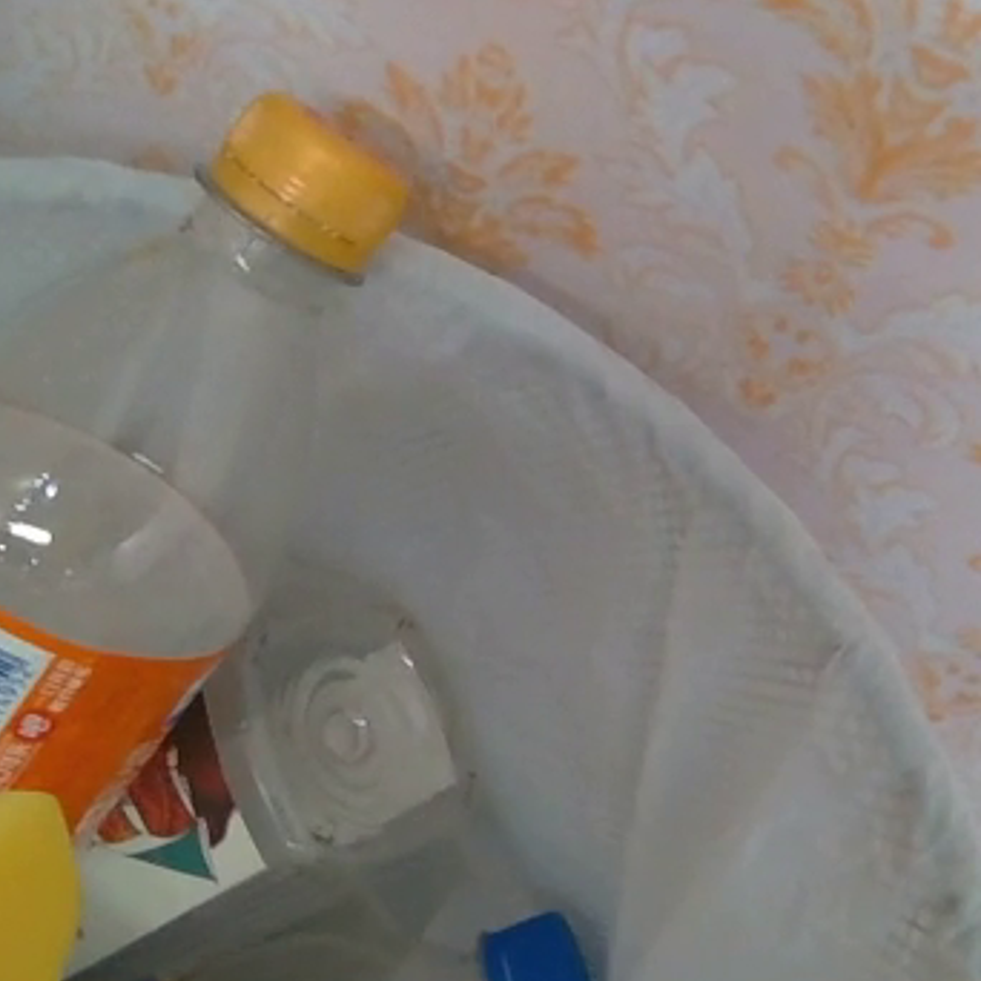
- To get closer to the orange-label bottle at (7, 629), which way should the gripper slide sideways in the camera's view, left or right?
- Left
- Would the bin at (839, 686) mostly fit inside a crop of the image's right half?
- Yes
